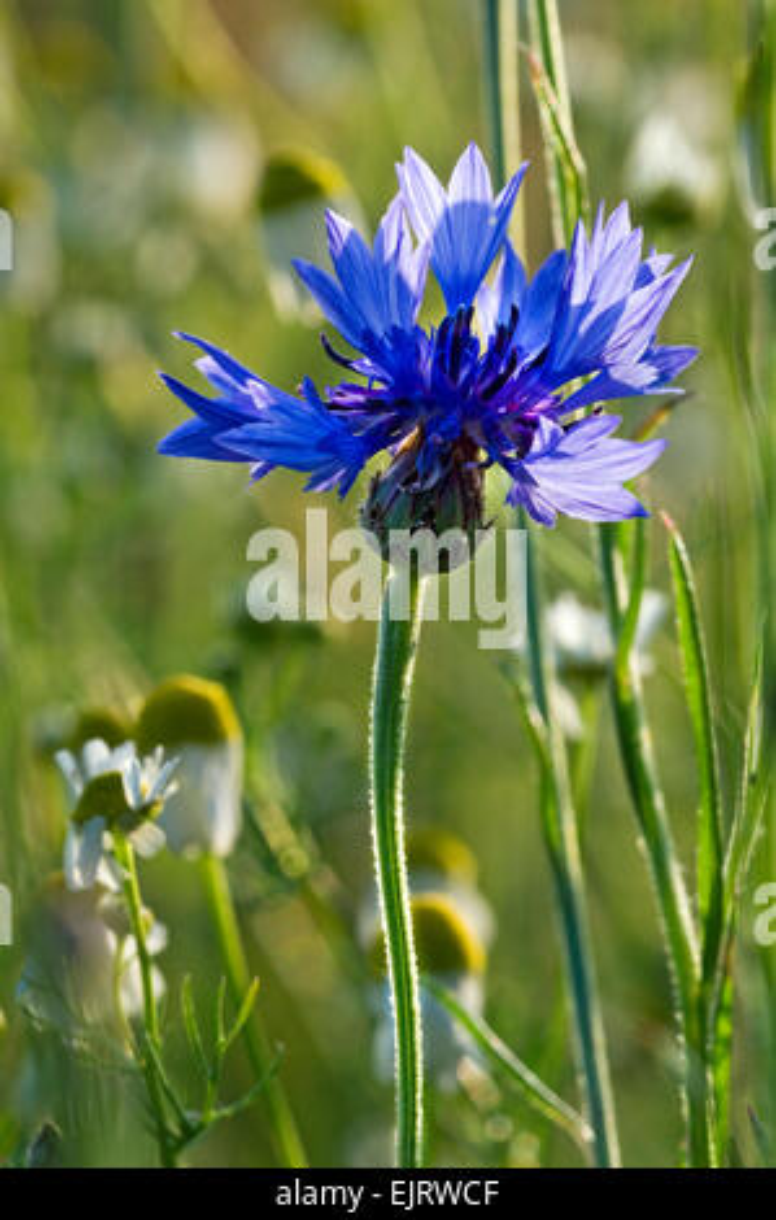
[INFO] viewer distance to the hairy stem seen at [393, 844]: 7.4 inches
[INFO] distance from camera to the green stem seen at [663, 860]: 8.6 inches
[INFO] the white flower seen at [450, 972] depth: 10.1 inches
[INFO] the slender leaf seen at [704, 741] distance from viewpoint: 8.2 inches
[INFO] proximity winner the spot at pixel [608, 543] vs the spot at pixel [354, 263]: The spot at pixel [354, 263]
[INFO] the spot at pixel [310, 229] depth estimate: 12.1 inches
